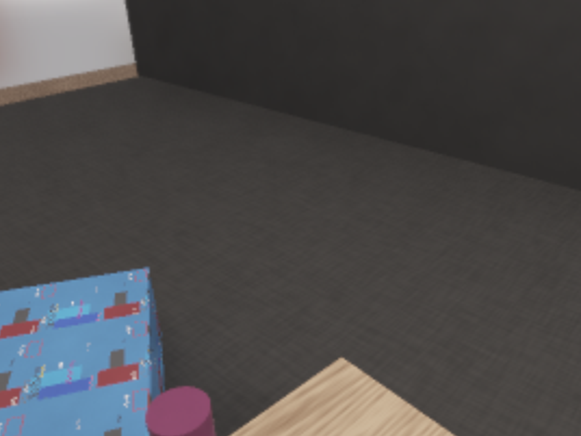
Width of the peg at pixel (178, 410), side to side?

0.023m

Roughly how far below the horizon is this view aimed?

28 degrees

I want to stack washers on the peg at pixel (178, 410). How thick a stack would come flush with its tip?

0.062m

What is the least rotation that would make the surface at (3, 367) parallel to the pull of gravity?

90 degrees

